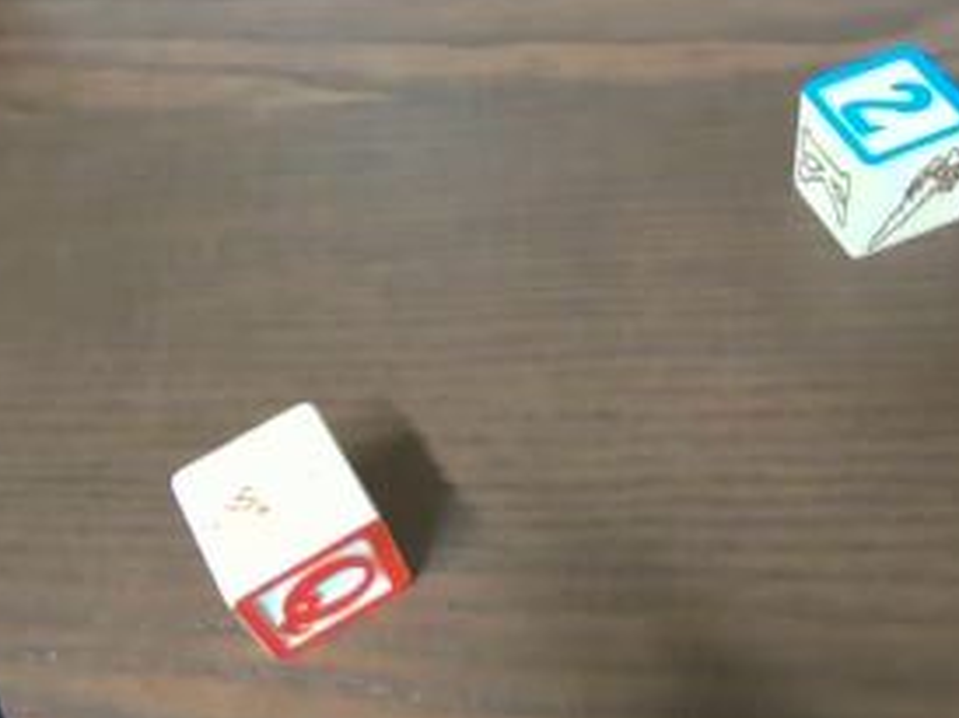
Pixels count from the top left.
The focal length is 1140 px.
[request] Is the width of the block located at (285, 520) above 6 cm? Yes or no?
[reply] No
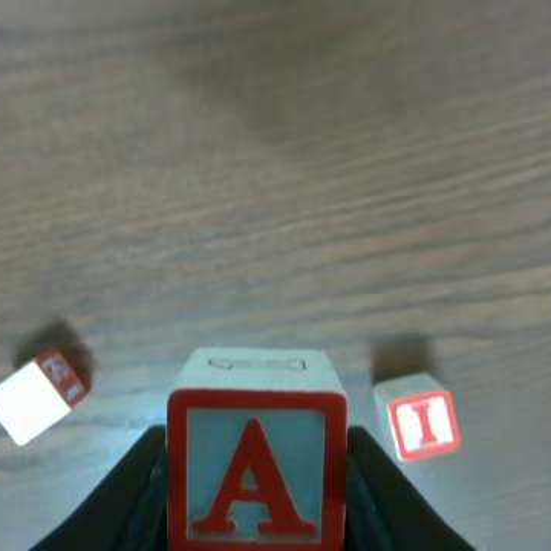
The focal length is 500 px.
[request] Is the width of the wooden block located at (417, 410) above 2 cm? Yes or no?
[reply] Yes
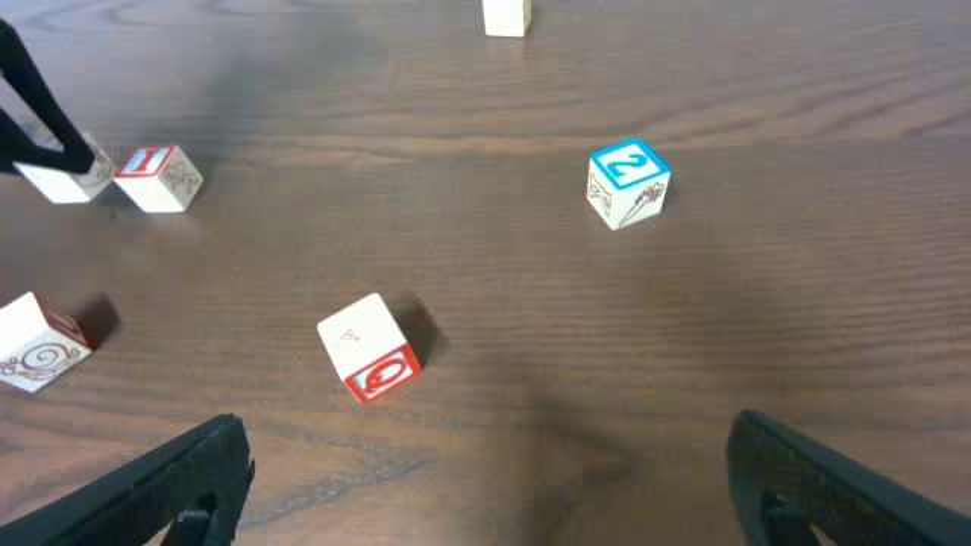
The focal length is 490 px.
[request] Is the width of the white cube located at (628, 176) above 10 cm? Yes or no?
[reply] No
